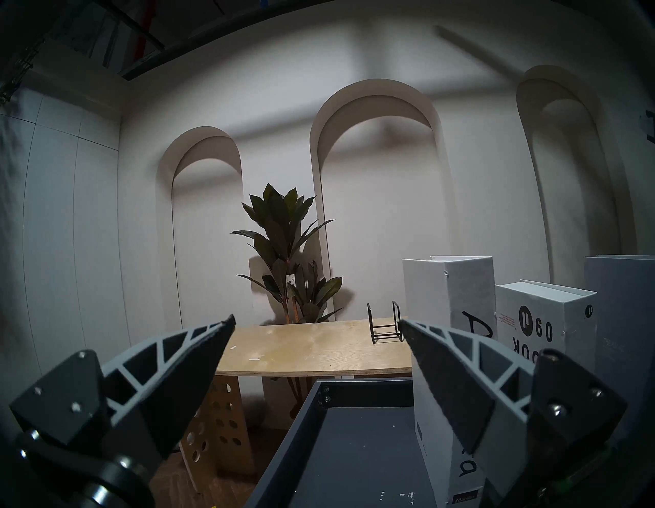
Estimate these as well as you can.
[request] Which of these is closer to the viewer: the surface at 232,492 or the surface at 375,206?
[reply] surface at 232,492
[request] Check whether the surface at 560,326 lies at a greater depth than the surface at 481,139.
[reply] Nope
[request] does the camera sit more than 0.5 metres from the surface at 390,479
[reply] Nope
